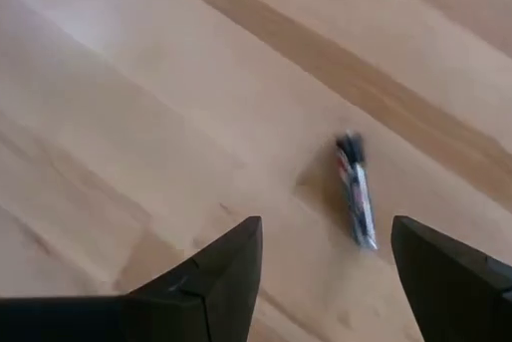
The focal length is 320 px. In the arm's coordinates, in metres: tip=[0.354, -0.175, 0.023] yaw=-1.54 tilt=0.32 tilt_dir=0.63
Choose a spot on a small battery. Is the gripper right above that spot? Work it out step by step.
Small battery: pixel (356, 197)
Where the gripper would land: (340, 210)
Error right in the image ≈ 0.006 m
Error up in the image ≈ 0.007 m
Image right, in the arm's axes = (cos(yaw), sin(yaw)) = (cos(-1.54), sin(-1.54)) = (0.031, -1.000)
Image up, in the arm's axes = (-sin(yaw), cos(yaw)) = (1.000, 0.031)
Move = error right × image right + error up × image up = 0.006 × (0.031, -1.000) + 0.007 × (1.000, 0.031) = (0.007, -0.006) m
Goal = tip + move = (0.354, -0.175) + (0.007, -0.006) = (0.361, -0.181) m
Length of the move = √(0.007² + (-0.006)²) = 0.009 m
Lined up (within 0.02 m)? 0.009 < 0.02, so yes
